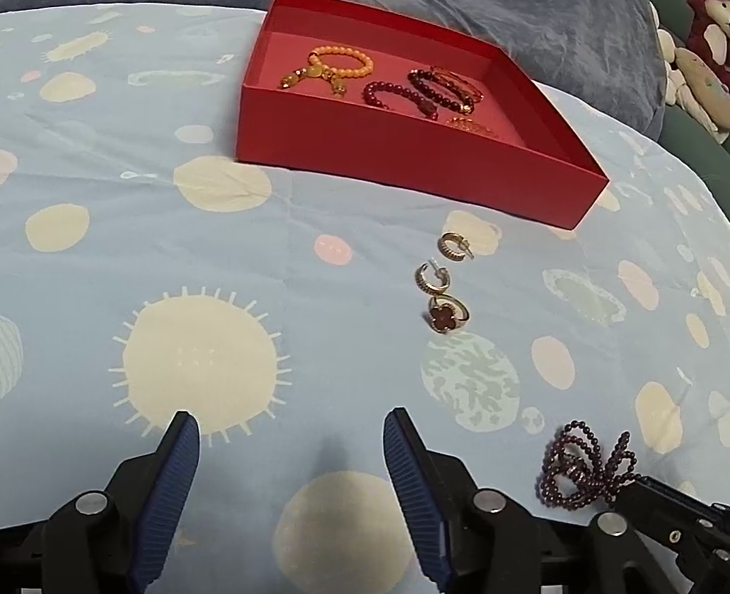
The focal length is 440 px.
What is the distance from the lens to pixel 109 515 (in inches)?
2.54

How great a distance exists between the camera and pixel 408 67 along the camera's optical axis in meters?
0.39

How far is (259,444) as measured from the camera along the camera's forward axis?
146mm

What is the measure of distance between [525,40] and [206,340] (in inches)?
42.43

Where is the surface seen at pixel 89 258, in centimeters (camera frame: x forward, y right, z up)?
(16.6, -12.2, 1.8)

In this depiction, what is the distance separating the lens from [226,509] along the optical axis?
0.13 m

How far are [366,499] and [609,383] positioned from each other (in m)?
0.16

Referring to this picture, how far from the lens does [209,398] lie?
0.491 feet

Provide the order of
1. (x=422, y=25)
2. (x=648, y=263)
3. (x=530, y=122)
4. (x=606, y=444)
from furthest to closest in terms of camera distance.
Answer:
(x=422, y=25)
(x=530, y=122)
(x=648, y=263)
(x=606, y=444)

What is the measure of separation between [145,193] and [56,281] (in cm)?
6.8

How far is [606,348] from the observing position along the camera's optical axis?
23.4 centimetres

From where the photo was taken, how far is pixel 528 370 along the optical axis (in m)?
0.20

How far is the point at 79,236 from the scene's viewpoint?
6.75 inches

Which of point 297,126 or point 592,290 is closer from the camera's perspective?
point 297,126

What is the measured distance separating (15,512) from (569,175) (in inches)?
12.95

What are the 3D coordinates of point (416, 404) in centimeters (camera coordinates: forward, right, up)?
(17.5, 2.2, -4.4)

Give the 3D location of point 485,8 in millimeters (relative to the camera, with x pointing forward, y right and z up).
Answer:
(960, 360, 767)

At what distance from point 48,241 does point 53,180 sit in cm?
4.8

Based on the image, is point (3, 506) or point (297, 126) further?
point (297, 126)

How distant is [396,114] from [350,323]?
11.3 centimetres

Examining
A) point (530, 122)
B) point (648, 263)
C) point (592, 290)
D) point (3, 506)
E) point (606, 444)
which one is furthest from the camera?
point (530, 122)

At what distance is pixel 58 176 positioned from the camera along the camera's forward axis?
0.618 feet

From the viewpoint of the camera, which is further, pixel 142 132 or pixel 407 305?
pixel 142 132
